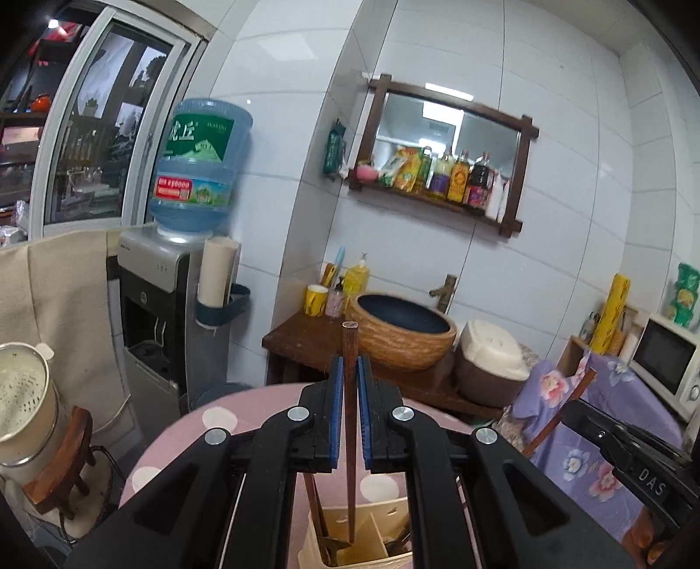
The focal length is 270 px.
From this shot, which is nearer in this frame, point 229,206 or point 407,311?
point 229,206

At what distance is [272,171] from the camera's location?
28.95 inches

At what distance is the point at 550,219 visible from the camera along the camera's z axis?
91.6 centimetres

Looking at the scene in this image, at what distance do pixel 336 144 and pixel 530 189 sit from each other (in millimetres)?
838

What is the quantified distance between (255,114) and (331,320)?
0.811 m

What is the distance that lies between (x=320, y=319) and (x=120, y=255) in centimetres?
76.5

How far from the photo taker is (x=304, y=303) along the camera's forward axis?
1.076m

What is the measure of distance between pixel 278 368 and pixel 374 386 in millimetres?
889

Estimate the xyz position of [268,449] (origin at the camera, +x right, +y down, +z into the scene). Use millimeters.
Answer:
(-22, 42, 61)

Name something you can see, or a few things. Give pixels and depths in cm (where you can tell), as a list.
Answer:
- cream pot (26, 403)
- water dispenser (175, 307)
- cream utensil holder (372, 539)
- dark brown chopstick (349, 342): 12.0 cm

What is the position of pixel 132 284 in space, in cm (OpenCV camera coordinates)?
(-65.3, -2.7, 60.7)

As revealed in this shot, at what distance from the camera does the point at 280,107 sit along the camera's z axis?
26.80 inches

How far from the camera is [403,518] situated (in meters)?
0.233

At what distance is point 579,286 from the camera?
36.85 inches

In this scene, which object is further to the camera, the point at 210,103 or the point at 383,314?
the point at 383,314

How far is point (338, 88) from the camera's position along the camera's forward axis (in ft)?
2.300

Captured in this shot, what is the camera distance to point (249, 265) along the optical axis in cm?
82.2

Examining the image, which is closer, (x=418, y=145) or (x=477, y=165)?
(x=477, y=165)
